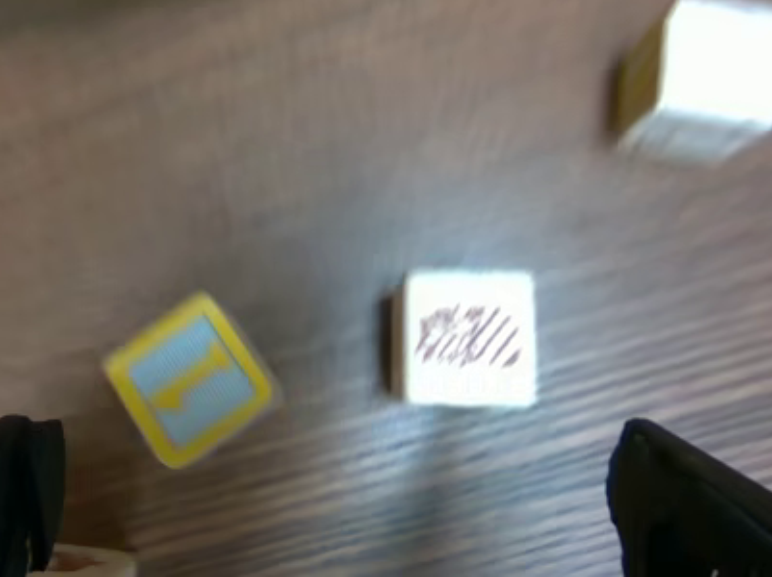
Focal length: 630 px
Q: Determine, in the wrist camera frame, whether the TCP must shift up or down to point straight at the white cube @ (709,70).
(1) up (2) down
A: (1)
Q: Check whether the end effector's approach axis comes within 5 centimeters of the yellow-rimmed cube @ (187,376).
(1) No (2) Yes
A: (2)
Q: Measure the sideways offset of the white cube @ (709,70) from the jaws.
(1) left by 10.2 centimeters (2) right by 10.2 centimeters
A: (2)
Q: how far is the white cube @ (709,70) in front of gripper along the direction its pointing
(1) 9.0 centimeters (2) 6.0 centimeters
A: (1)
Q: Work out how far the yellow-rimmed cube @ (187,376) is from the camera's viewpoint.
(1) 7.9 centimeters (2) 2.3 centimeters (3) 14.5 centimeters (4) 4.3 centimeters
A: (3)
